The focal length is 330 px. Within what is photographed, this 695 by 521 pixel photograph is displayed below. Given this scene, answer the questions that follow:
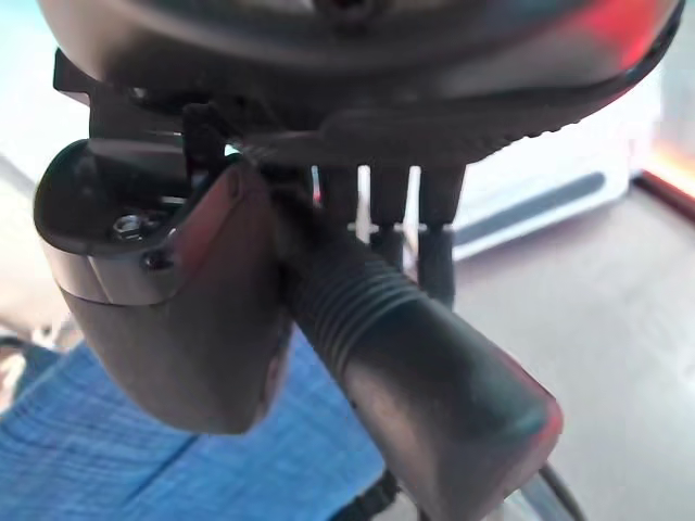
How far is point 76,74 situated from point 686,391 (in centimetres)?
68.2

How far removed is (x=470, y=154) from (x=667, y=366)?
0.62 metres

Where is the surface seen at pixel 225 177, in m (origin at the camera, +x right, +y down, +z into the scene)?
(-0.022, -0.017, 0.060)

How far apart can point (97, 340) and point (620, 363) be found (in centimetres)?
66.1

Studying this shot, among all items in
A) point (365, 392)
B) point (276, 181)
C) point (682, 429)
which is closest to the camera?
point (365, 392)

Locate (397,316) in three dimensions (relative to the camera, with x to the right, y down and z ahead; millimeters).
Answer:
(11, 9, 67)

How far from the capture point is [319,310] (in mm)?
75

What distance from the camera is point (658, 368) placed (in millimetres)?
477

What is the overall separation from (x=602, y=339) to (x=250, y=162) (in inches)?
25.68

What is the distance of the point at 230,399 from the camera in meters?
0.08

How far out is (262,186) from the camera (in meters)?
0.07

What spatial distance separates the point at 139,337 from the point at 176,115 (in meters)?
0.04

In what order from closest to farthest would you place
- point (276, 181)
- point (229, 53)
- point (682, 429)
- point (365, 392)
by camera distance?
point (229, 53), point (365, 392), point (276, 181), point (682, 429)

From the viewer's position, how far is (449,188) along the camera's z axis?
0.11 metres

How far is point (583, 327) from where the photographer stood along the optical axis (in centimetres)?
55.5

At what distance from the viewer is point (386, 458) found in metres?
0.06

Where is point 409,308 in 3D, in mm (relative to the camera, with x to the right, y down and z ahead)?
(13, 8, 68)

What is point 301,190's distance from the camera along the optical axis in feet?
0.34

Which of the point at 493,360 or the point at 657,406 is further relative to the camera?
the point at 657,406

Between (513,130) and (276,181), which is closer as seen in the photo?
(513,130)

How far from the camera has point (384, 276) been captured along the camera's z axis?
0.08 meters

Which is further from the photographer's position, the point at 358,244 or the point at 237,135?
the point at 358,244

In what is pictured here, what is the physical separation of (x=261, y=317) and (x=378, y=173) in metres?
0.06
